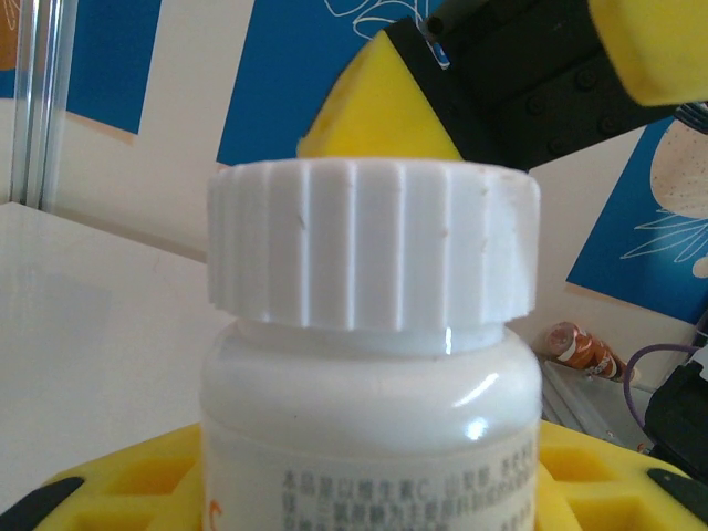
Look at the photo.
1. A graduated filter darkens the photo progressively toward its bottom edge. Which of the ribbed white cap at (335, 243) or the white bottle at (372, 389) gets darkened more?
the white bottle
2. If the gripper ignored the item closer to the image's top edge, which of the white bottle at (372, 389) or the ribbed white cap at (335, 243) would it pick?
the white bottle
